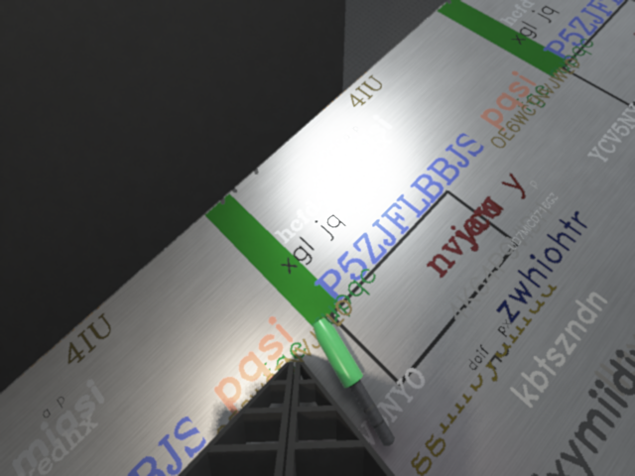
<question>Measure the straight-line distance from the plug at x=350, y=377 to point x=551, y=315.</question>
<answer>I'd say 10.9 cm.</answer>
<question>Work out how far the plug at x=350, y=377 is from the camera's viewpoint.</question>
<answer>Depth: 14.0 cm.</answer>
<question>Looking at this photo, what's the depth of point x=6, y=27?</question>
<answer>That's 19.8 cm.</answer>
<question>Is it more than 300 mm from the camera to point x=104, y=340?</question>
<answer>No.</answer>
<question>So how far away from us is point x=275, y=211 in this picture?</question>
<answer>It's 17.9 cm away.</answer>
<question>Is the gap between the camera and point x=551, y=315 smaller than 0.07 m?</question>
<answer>No.</answer>
